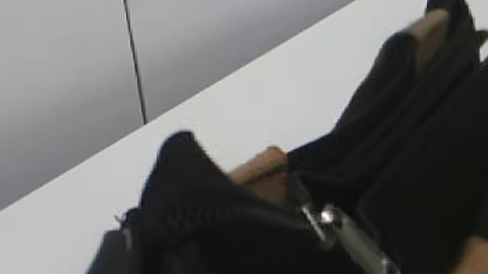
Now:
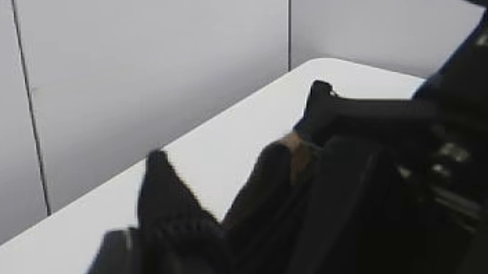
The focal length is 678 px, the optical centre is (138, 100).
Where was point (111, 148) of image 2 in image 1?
[205, 59]
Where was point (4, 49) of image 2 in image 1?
out of view
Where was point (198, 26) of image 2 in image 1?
out of view
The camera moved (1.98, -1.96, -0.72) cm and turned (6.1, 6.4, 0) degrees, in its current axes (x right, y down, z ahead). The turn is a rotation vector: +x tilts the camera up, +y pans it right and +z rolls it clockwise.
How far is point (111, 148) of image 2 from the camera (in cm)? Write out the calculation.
Same point in image 1: (205, 59)
Lens distortion: small
Without the rotation = (205, 59) rotated by (-6.1, -6.4, 0) degrees = (129, 131)
Shift in x = 129 - 111 = 18 px
Pixels from centre = 129 - 138 = -9 px
Depth = (focal length × move right - pixels from centre × move ahead) / shift = (678 × 1.98 - (-9) × (-0.72)) / 18 = (1342.44 - 6.48) / 18 = 1335.96 / 18 = 74.2 cm
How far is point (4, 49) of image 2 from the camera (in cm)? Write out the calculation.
Same point in image 1: out of view, so can't triangulate
Depth by eye ≈ 60.9 cm
